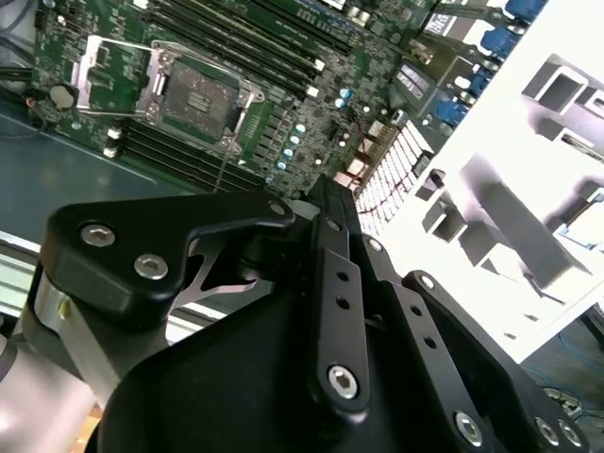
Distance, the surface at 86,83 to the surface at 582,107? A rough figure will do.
42 centimeters.
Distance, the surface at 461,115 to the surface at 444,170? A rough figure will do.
3 centimeters.
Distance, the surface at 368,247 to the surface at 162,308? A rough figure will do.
7 centimeters.
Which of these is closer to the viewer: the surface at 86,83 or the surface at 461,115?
The surface at 461,115.
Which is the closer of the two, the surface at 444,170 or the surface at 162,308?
The surface at 162,308.
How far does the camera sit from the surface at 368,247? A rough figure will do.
12 centimeters.
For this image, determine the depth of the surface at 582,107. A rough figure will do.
33 centimeters.
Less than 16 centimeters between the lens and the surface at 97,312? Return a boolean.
True
